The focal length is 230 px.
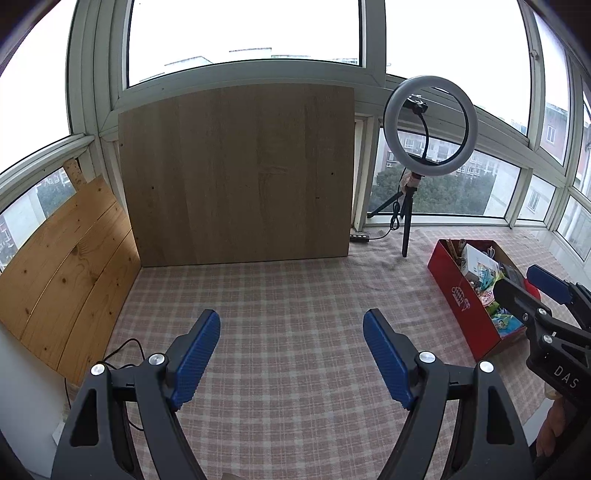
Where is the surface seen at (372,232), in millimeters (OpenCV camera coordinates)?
(243, -57, 653)

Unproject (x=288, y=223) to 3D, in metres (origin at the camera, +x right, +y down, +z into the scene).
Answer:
(-0.007, -0.062, 0.511)

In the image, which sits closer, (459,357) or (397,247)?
(459,357)

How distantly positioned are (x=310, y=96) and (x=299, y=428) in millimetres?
592

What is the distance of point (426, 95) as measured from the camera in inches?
17.17

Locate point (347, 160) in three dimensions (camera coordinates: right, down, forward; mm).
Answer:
(121, -197, 460)

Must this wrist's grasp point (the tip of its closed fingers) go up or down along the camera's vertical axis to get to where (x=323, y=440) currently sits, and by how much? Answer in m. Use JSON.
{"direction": "down", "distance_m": 0.237}

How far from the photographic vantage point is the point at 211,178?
0.448 meters

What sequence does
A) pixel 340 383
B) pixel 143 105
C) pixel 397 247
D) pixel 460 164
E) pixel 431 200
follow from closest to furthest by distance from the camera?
pixel 340 383 < pixel 143 105 < pixel 460 164 < pixel 397 247 < pixel 431 200

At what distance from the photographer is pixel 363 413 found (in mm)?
269

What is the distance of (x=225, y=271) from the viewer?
51.9 centimetres

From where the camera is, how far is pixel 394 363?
74 millimetres

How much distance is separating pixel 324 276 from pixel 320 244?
0.257ft

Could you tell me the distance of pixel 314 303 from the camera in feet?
1.471

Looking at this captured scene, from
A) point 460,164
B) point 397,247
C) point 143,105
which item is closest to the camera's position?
point 143,105

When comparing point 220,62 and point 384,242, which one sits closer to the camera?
point 220,62

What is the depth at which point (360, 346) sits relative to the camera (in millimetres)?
368

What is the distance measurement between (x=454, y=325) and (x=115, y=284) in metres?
0.767

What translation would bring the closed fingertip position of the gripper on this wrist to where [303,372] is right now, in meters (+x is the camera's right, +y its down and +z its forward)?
(0.018, 0.163, 0.201)

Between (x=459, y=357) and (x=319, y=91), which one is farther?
(x=319, y=91)

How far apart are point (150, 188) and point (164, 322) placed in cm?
30.0

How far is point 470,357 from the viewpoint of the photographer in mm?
312

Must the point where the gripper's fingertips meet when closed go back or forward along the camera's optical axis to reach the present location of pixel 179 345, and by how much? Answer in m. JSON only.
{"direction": "back", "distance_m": 0.052}

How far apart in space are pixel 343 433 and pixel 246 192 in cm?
48.3

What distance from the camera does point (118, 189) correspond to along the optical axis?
0.474m

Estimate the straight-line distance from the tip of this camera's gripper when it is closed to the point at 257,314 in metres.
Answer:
0.315

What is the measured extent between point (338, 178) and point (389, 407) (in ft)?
1.499
